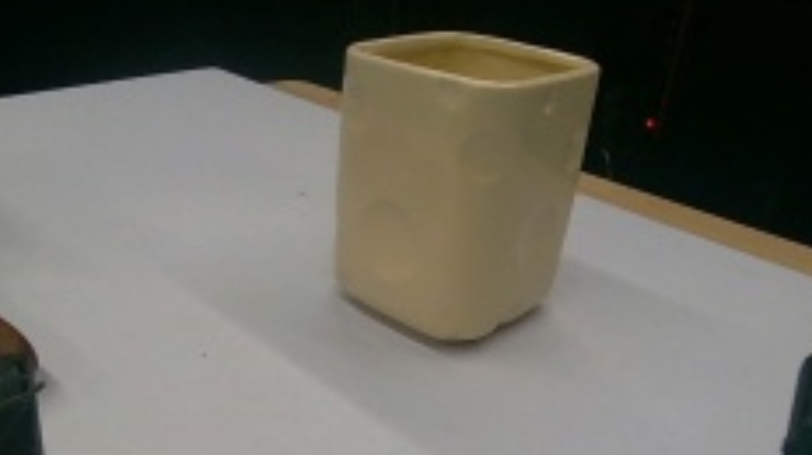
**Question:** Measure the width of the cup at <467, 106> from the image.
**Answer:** 9.7 centimeters

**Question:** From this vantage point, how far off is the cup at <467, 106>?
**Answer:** 26.3 centimeters

